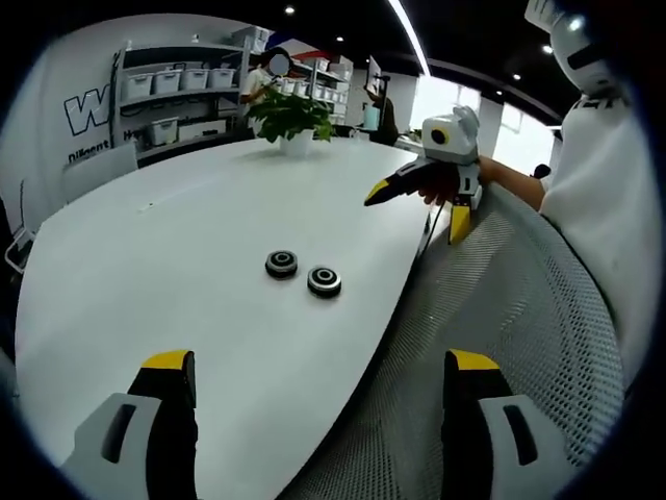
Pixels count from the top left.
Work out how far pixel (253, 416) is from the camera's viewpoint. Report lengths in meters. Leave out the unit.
0.144
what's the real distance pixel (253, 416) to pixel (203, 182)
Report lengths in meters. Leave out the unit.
0.634
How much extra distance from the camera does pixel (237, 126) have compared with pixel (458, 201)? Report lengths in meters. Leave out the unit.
1.937
